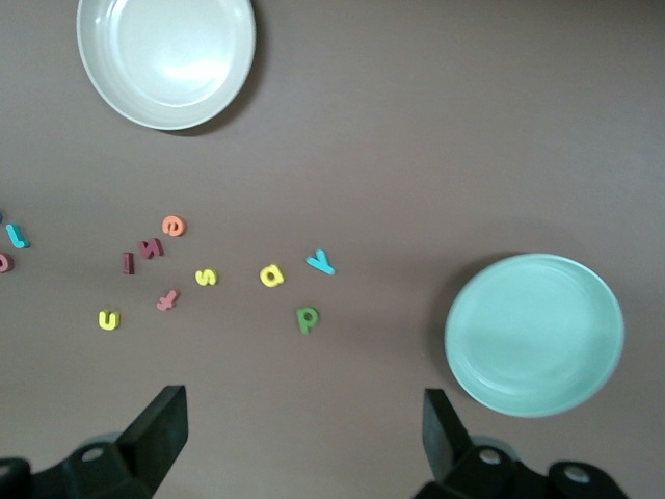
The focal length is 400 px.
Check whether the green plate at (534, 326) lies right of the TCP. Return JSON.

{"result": true}

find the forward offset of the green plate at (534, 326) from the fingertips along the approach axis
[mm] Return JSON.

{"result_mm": 304}

